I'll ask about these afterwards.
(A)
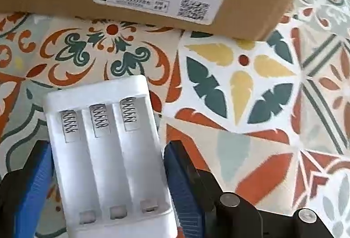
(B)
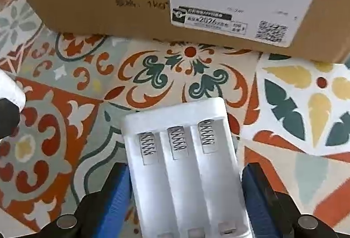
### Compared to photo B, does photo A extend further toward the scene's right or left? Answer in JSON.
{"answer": "right"}

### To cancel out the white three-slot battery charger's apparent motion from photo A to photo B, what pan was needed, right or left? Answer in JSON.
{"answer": "right"}

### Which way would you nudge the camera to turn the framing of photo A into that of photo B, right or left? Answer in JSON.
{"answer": "left"}

